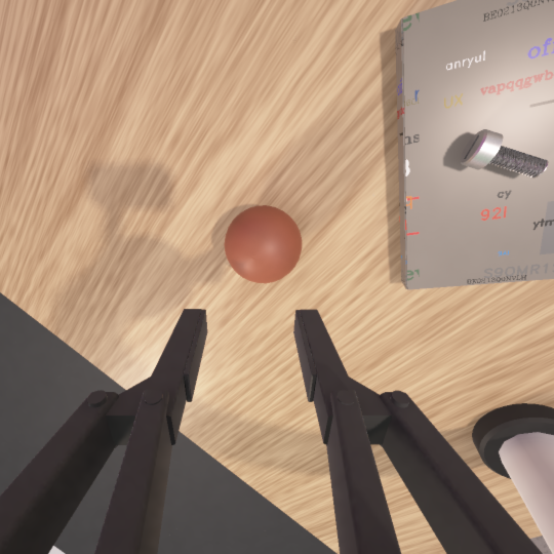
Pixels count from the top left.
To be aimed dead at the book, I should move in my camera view up.
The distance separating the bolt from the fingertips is 19.6 cm.
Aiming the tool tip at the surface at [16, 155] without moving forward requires 25.3 cm to the left and 5.3 cm up.
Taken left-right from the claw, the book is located 18.6 cm to the right.
